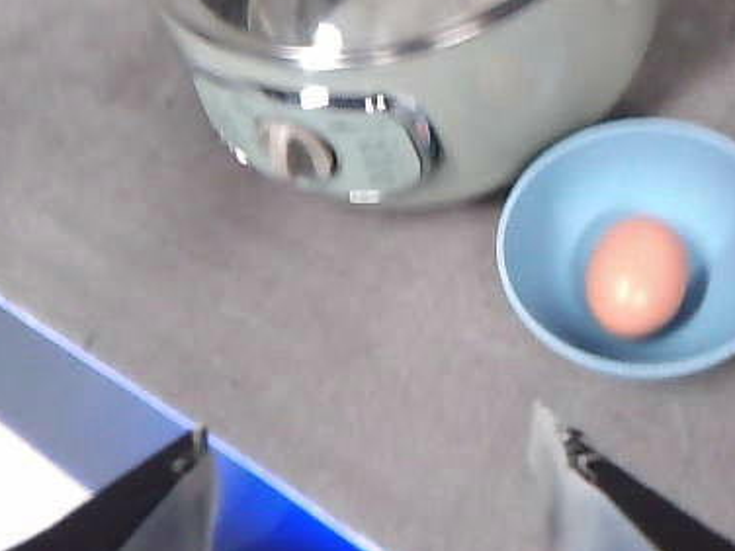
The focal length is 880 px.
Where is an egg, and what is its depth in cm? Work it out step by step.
Position in the image: (640, 272)
Edges: (620, 337), (654, 219)
Size in pixels = sqrt((654 - 620)^2 + (337 - 219)^2) = 123 px
Actual size ≈ 5.5 cm
Distance from the camera = focal length * actual size / size in pixels = 880 * 5.5 / 123 = 39.3 cm
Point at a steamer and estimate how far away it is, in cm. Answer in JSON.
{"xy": [522, 65], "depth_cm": 36.2}
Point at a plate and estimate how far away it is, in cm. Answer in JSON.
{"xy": [726, 182], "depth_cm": 38.9}
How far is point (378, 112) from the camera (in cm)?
35.9
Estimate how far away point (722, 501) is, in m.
0.37
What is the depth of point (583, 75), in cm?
38.9
